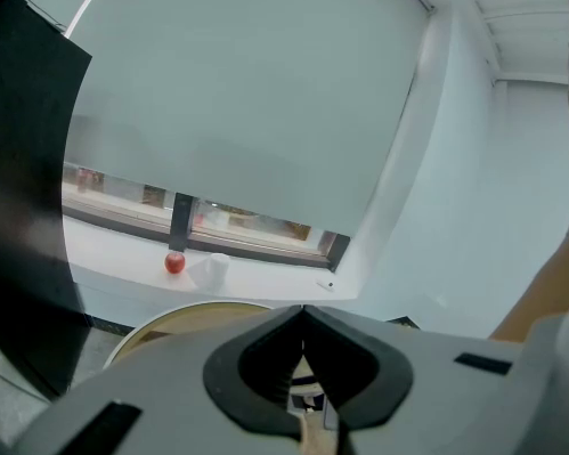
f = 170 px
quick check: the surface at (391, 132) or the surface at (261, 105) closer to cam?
the surface at (261, 105)

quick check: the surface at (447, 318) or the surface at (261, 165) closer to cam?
the surface at (261, 165)

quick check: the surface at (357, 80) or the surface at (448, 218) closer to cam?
the surface at (357, 80)

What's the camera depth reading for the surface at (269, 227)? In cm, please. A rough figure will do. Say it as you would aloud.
one hundred thirteen centimetres

